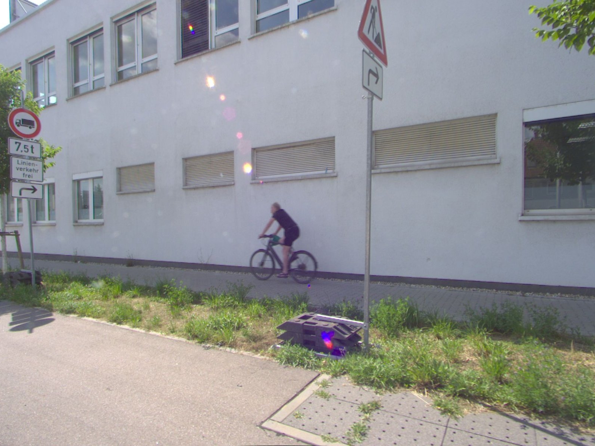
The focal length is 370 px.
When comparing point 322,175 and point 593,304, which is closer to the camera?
point 593,304

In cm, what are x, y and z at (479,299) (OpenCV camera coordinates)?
(308, 126, 632)

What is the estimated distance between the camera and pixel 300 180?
8.91 meters

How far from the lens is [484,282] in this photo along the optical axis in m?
6.98

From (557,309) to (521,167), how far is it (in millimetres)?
2509

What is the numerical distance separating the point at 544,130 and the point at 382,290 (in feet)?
20.2

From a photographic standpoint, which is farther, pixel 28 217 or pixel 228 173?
pixel 28 217

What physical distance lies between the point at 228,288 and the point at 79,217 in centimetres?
976

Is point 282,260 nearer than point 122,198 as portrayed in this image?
Yes

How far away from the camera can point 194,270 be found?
10443mm

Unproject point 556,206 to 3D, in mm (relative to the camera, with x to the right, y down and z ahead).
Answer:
(4553, -275, 6640)

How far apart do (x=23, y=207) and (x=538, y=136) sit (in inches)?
855

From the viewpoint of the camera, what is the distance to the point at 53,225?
47.6ft

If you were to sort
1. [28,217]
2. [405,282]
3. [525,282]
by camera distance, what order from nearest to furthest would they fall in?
[525,282] < [405,282] < [28,217]

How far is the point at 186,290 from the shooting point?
7.20m

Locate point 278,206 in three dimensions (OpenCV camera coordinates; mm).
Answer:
(-484, -413, 9262)

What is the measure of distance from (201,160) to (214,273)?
327 centimetres

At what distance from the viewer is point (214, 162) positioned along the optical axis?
10.5 m

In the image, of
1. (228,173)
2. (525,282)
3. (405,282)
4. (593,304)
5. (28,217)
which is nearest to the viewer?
(593,304)

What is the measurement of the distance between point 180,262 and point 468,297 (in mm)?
7913

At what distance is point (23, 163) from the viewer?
23.4 feet

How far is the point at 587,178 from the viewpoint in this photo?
1135 centimetres

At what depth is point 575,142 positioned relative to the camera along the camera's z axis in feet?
36.3
